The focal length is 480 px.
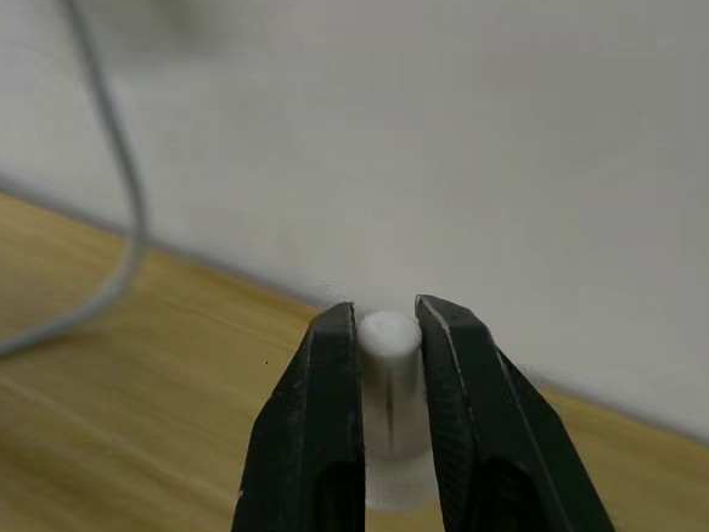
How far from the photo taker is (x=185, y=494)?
0.599ft

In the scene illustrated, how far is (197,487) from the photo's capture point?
7.26 inches

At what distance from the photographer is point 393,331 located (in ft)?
0.295

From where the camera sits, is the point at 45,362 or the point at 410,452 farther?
the point at 45,362

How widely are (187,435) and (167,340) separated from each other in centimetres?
5.3

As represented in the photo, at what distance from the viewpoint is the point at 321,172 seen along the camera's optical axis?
0.193m

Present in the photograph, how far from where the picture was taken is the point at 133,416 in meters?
0.205

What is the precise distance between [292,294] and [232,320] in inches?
1.40

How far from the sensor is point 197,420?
0.668ft

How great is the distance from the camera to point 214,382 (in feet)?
0.710

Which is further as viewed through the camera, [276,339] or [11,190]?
[11,190]

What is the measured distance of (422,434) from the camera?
94 mm

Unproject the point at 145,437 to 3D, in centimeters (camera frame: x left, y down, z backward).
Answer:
(8.9, 7.3, -19.8)

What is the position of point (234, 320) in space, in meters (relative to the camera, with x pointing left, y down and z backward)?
(0.062, 0.028, -0.241)

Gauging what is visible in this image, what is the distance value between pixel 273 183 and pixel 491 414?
0.538 ft

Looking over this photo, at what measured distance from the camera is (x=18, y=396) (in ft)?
0.690

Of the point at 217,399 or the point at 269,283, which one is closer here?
the point at 217,399

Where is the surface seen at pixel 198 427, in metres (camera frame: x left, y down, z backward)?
(0.067, 0.070, -0.201)

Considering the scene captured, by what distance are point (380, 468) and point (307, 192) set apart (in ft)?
0.435

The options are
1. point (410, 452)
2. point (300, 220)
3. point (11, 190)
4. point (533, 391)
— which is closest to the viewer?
point (533, 391)

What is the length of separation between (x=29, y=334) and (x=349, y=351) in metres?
0.225

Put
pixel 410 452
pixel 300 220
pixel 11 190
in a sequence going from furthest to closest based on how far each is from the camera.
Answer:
pixel 11 190 > pixel 300 220 > pixel 410 452
